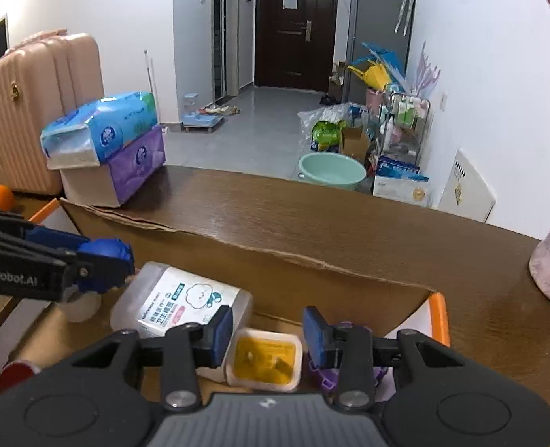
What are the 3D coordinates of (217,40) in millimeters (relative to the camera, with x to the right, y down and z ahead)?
(-663, -2191, 2961)

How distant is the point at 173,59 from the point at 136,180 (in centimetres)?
238.8

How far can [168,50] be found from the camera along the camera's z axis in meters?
2.111

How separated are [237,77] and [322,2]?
5.640 feet

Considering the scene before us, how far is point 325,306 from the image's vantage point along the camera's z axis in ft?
0.644

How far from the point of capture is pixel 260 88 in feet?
13.982

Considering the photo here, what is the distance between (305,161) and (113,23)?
2263 millimetres

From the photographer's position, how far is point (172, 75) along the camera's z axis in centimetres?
225.7

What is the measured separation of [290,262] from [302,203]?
0.179m

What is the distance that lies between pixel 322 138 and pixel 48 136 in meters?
2.141

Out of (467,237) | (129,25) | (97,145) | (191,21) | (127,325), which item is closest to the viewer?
(127,325)

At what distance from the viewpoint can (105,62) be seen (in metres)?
2.211

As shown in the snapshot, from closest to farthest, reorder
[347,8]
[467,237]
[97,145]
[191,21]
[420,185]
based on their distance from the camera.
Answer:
[97,145] → [467,237] → [420,185] → [191,21] → [347,8]

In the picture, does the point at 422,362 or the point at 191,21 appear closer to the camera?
the point at 422,362

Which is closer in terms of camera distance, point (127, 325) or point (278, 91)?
point (127, 325)

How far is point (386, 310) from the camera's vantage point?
0.182 metres

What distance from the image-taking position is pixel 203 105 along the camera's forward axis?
297.9cm

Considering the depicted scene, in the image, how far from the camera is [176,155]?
228.2 centimetres

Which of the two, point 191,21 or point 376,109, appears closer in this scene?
point 376,109

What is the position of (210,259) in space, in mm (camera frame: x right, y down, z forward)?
(-45, 25, 203)

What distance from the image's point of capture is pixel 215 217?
0.326 metres

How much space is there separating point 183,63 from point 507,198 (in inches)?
105.24

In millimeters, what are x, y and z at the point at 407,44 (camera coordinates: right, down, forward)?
(1175, -1609, 2074)
